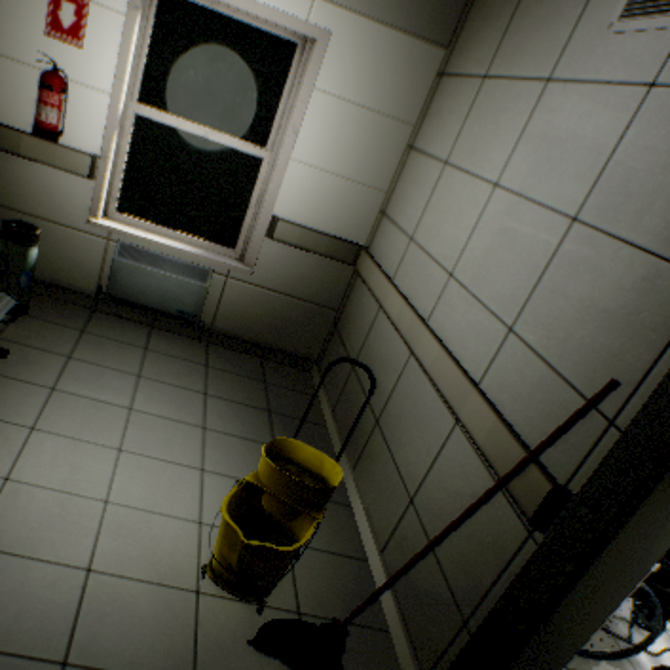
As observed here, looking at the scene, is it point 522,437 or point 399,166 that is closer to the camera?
point 522,437

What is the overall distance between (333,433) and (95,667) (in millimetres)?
2701

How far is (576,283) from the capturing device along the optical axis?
2556mm

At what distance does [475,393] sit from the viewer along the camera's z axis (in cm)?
284

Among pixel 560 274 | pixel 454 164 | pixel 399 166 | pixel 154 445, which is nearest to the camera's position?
pixel 560 274

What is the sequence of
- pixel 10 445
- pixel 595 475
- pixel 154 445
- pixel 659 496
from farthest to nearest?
pixel 154 445 → pixel 10 445 → pixel 595 475 → pixel 659 496

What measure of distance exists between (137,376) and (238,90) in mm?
2263

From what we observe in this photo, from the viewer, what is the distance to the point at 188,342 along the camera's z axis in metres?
5.15

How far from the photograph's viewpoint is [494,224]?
3.33 metres

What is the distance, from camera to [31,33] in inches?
169

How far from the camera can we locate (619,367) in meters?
2.18

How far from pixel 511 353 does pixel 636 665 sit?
6.83ft

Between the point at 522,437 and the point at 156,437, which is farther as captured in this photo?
the point at 156,437

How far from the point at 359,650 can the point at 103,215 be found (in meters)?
3.82

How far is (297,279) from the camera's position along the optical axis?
207 inches

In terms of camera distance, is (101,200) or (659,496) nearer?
(659,496)

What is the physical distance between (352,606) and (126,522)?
1.21m

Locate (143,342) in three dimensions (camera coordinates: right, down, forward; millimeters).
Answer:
(-1560, 71, 4799)

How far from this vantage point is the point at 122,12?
4.37 meters

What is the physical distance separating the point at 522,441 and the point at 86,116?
3842mm

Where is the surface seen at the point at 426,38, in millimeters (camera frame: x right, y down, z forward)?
(576, -1995, 4809)

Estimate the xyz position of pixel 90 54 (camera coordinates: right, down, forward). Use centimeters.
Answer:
(-173, -191, 441)

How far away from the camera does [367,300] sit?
15.7ft
